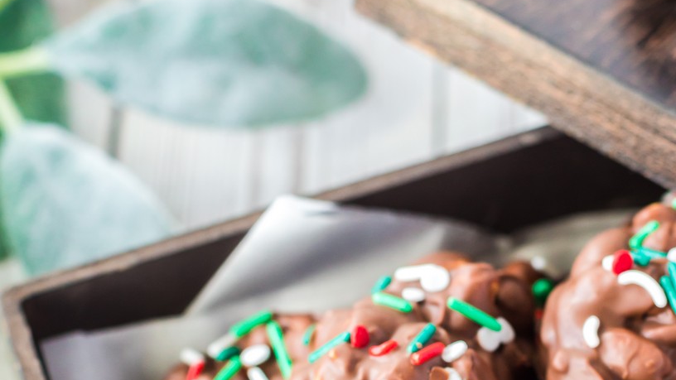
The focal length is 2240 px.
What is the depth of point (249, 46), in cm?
47.0
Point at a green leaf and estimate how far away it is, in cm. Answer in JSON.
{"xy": [212, 57], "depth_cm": 46.9}
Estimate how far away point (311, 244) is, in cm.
40.3
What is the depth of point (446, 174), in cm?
41.0
